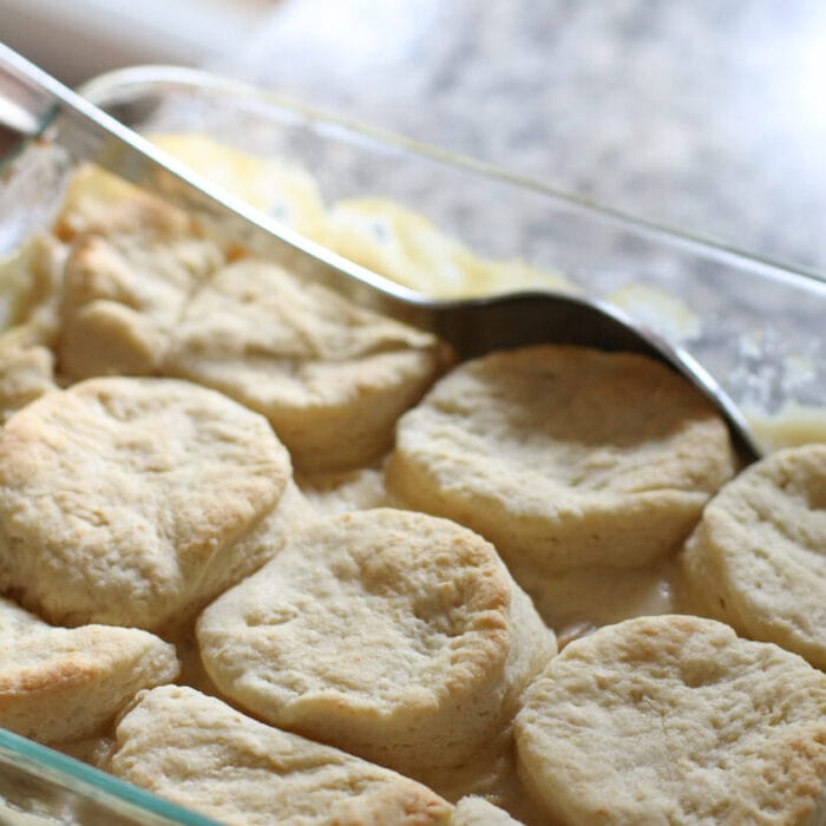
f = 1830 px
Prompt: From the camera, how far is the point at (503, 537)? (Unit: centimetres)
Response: 35.7 cm

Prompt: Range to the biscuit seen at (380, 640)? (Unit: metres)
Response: 0.326 m

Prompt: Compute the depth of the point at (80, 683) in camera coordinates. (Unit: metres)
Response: 0.317 m

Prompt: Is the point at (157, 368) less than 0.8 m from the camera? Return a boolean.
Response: True

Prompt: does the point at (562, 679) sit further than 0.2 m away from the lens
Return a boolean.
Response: True

